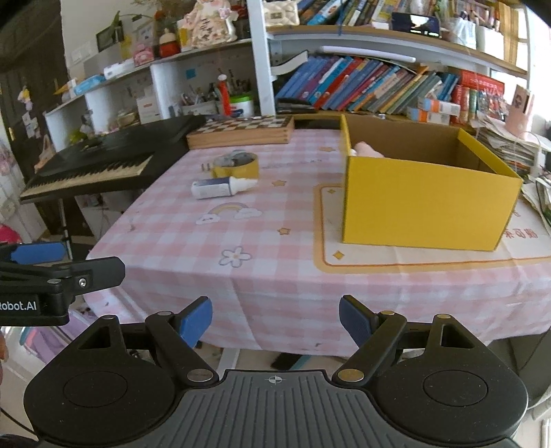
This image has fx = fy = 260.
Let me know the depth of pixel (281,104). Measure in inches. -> approximately 29.1 inches
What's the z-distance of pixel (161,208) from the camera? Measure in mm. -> approximately 434 millimeters
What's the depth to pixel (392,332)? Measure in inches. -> approximately 3.0 inches
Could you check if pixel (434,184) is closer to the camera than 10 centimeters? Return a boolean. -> false
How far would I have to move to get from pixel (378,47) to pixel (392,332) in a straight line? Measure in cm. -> approximately 92.0 centimeters
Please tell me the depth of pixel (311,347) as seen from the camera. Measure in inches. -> approximately 14.6 inches
